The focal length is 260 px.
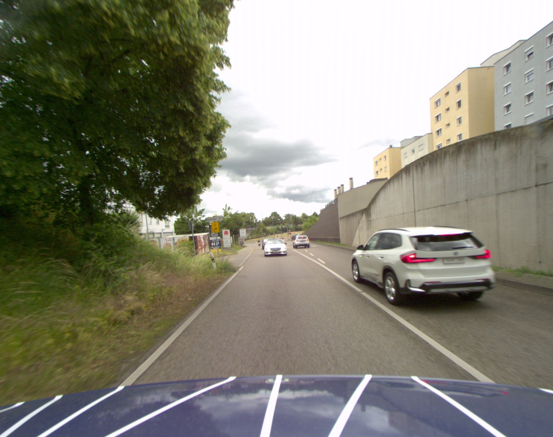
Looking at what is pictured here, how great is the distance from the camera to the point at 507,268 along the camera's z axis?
409 centimetres

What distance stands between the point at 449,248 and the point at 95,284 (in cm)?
725

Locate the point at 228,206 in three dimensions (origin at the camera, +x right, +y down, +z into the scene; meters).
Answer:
(-10.65, -2.39, 60.00)

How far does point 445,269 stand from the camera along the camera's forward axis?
412 cm

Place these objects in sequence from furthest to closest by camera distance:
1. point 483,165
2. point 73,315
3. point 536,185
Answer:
point 483,165
point 536,185
point 73,315

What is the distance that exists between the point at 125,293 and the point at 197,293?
212 centimetres

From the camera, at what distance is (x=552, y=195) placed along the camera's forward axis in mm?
6266

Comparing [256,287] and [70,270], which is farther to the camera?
[256,287]

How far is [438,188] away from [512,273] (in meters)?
7.82

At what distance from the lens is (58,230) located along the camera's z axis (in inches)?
320

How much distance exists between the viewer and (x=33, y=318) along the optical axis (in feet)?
13.6

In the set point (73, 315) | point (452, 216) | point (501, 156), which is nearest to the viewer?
point (73, 315)

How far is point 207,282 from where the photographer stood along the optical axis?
31.6ft

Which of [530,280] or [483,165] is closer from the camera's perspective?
[530,280]

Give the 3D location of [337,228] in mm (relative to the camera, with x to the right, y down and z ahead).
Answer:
(8199, 1446, 35120)

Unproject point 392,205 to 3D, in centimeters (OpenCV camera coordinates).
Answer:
(698, -71, 1591)

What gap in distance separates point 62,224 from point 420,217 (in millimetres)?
14293

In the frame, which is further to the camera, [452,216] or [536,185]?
[452,216]

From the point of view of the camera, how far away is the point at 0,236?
20.8 feet

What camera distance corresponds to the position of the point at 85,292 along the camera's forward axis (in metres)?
5.59

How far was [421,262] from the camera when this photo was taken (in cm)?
435

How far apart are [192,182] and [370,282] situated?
5821mm

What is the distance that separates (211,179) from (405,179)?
1074 centimetres
